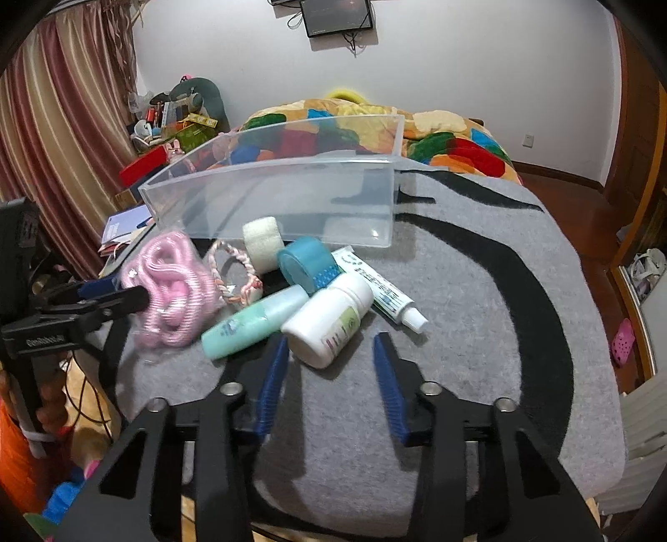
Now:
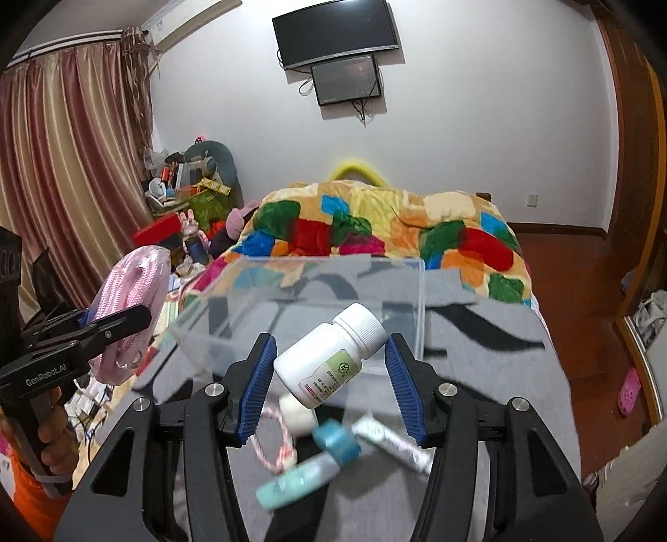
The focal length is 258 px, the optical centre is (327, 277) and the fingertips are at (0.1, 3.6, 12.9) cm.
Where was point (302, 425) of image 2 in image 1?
[268, 250]
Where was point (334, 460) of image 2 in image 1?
[303, 293]
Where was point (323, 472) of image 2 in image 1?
[288, 308]
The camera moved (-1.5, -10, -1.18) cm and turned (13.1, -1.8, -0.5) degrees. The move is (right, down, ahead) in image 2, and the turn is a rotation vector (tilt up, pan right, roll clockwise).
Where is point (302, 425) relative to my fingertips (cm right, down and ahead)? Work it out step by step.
In image 1: (268, 250)
Lens distortion: too large to triangulate
Depth by eye ≈ 18.0 cm
Right of the camera ≈ -2.0 cm
Down from the camera ≈ 11.8 cm
Offset = (right, down, depth) - fingertips = (-2.0, 11.8, 18.0) - (0.1, 3.6, 12.9) = (-2.1, 8.2, 5.1) cm
Between the fingers? no
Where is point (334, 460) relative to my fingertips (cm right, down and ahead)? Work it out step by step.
In image 1: (303, 293)
Lens distortion: too large to triangulate
Depth by eye ≈ 16.2 cm
Right of the camera ≈ 0.5 cm
Down from the camera ≈ 14.0 cm
Offset = (right, down, depth) - fingertips = (0.5, 14.0, 16.2) - (0.1, 3.6, 12.9) = (0.4, 10.4, 3.3) cm
Between the fingers? no
